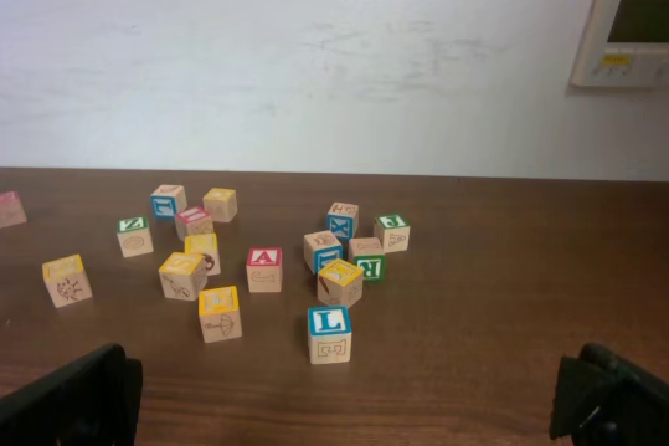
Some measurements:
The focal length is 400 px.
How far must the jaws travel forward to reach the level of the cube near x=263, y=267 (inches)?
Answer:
~9.6 inches
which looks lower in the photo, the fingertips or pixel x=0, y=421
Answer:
pixel x=0, y=421
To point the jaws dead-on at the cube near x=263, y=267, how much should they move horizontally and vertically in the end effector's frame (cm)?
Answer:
5.9 centimetres to the left / 12.0 centimetres down
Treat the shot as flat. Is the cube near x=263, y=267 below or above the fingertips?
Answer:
above
